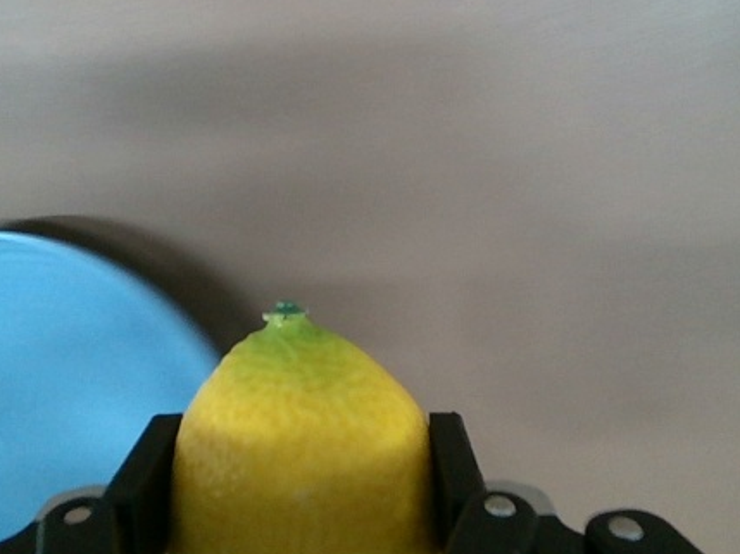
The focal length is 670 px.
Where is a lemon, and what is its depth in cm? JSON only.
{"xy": [302, 453], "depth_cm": 12.6}
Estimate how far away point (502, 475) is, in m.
0.278
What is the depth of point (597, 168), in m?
0.240
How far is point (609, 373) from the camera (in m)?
0.260
